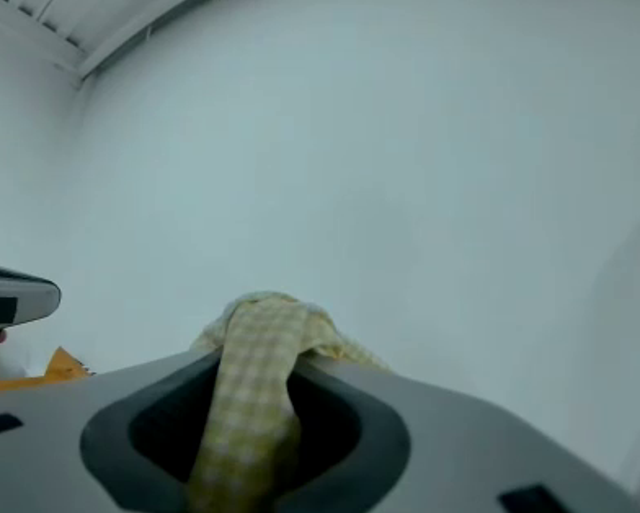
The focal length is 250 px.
Estimate the camera's range to the spot at (330,286). 0.556 m
Depth reading at the spot at (203,8)? 0.813 m
How much more distant than the spot at (373,321) is the spot at (247,190)? 0.108 m
What distance is the spot at (479,312) from the camera at? 0.481 m
Work out which of the spot at (84,107) and the spot at (379,221) is closer to the camera. the spot at (379,221)
If I drew a straight line from the spot at (379,221) to the spot at (330,286), how long would it be? 0.178 m
